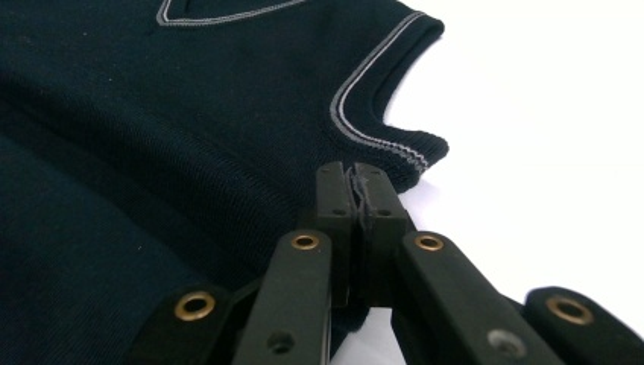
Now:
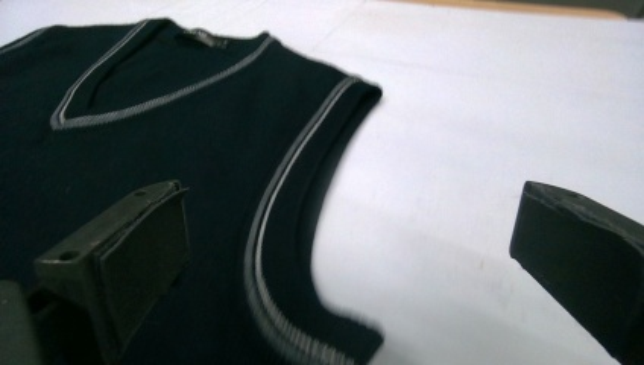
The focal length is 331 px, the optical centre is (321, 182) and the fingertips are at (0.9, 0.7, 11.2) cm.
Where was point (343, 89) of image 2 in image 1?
[411, 20]
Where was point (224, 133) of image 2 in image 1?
[305, 43]
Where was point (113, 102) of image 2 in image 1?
[206, 11]
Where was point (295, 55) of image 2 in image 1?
out of view
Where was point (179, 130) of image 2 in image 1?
[266, 38]
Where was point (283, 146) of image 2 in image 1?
[357, 58]
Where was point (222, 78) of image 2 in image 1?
[300, 2]
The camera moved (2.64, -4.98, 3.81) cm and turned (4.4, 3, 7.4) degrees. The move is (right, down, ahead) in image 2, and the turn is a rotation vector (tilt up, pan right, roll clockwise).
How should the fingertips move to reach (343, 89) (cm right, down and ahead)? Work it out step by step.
In image 1: (411, 20)
Lens distortion: small
Corrected for the turn = (411, 20) rotated by (-4.4, -3, -7.4) degrees = (371, 43)
Shift in y = 43 − 89 = -46 px
Pixels from centre = 43 − 182 = -139 px
Depth = (focal length × move down − pixels from centre × move ahead) ÷ shift = (331 × (-4.98) − (-139) × 3.81) ÷ (-46) = (-1648.38 − (-529.59)) ÷ (-46) = -1118.79 ÷ (-46) = 24.3 cm
Right of the camera = (x − centre x) × depth ÷ focal length = (343 − 321) × 24.3 ÷ 331 = 1.6 cm
Down from the camera = (y − centre y) × depth ÷ focal length = (89 − 182) × 24.3 ÷ 331 = -6.8 cm
Offset = (right, down, depth) − fingertips = (1.6, -6.8, 24.3) − (0.9, 0.7, 11.2) = (0.7, -7.5, 13.1) cm
Would closing now pinch that exact spot? no
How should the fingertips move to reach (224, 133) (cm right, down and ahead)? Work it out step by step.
In image 1: (305, 43)
Lens distortion: small
Corrected for the turn = (305, 43) rotated by (-4.4, -3, -7.4) degrees = (273, 76)
Shift in y = 76 − 133 = -57 px
Pixels from centre = 76 − 182 = -106 px
Depth = (focal length × move down − pixels from centre × move ahead) ÷ shift = (331 × (-4.98) − (-106) × 3.81) ÷ (-57) = (-1648.38 − (-403.86)) ÷ (-57) = -1244.52 ÷ (-57) = 21.8 cm
Right of the camera = (x − centre x) × depth ÷ focal length = (224 − 321) × 21.8 ÷ 331 = -6.4 cm
Down from the camera = (y − centre y) × depth ÷ focal length = (133 − 182) × 21.8 ÷ 331 = -3.2 cm
Offset = (right, down, depth) − fingertips = (-6.4, -3.2, 21.8) − (0.9, 0.7, 11.2) = (-7.3, -3.9, 10.6) cm
Would closing now pinch that exact spot? no
